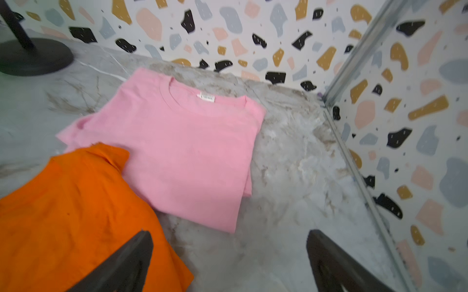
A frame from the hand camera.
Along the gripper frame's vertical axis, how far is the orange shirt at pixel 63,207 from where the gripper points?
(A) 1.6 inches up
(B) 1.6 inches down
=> B
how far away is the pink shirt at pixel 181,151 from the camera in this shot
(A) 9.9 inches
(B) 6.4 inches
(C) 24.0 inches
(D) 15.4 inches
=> A
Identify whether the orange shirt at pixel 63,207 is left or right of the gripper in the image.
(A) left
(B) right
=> A
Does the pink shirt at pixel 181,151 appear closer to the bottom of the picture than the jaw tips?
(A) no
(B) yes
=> A
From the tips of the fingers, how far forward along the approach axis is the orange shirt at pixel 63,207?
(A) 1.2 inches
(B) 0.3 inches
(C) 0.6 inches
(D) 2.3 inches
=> D
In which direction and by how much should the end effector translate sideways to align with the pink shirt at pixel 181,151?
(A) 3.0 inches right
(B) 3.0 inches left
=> B
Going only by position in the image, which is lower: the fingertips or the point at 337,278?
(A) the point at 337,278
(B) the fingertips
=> A
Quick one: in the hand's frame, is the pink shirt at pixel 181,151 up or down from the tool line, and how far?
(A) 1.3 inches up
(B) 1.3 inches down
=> B
